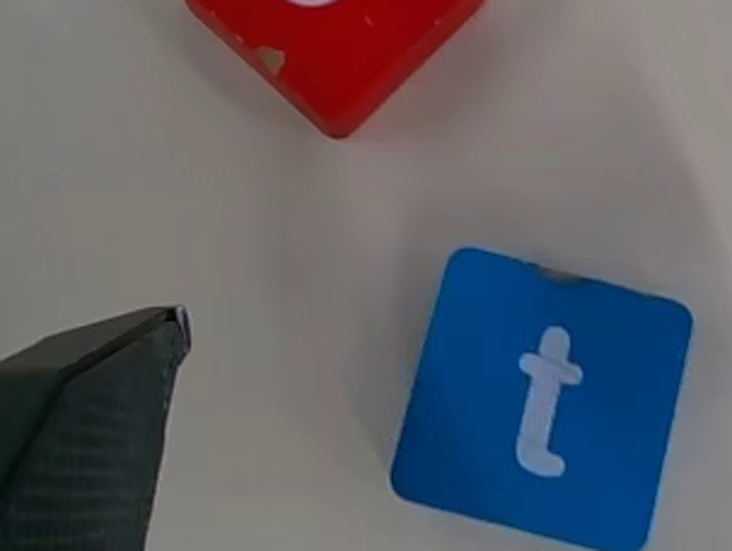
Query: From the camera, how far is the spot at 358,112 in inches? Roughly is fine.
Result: 5 in from the camera.
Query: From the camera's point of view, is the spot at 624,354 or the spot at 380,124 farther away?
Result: The spot at 380,124, it's more distant.
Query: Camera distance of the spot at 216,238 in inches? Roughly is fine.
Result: Roughly 5 in.
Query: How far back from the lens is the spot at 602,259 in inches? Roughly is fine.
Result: 5 in from the camera.
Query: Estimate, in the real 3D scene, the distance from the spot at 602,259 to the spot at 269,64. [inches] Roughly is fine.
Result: It's about 2 in.
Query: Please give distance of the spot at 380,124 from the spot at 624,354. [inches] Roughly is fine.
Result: Best guess: 2 in.
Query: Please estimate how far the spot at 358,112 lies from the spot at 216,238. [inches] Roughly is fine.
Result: Straight line: 1 in.
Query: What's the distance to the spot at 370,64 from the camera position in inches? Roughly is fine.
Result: Around 5 in.
